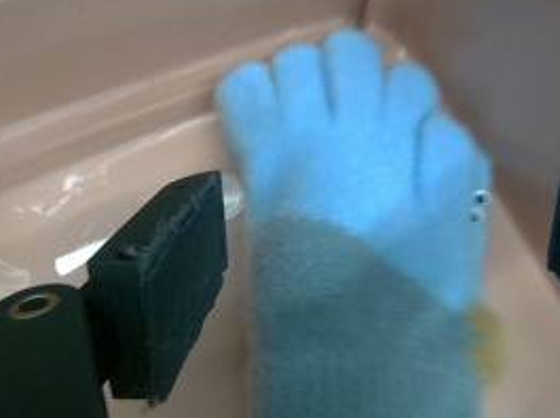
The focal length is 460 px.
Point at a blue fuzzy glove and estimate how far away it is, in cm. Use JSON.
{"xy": [366, 167], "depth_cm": 13.5}
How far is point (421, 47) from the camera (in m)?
0.172
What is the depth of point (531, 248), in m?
0.164
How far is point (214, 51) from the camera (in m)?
0.165
